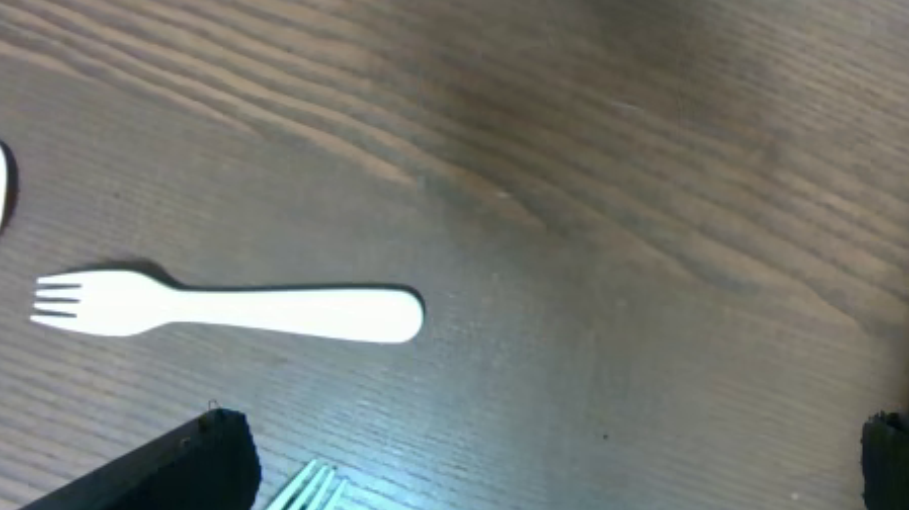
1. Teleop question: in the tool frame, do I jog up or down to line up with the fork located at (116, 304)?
down
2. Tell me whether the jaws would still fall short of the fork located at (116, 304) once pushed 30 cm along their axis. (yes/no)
no
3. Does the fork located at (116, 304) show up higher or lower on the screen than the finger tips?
higher
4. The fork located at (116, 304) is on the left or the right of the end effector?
left
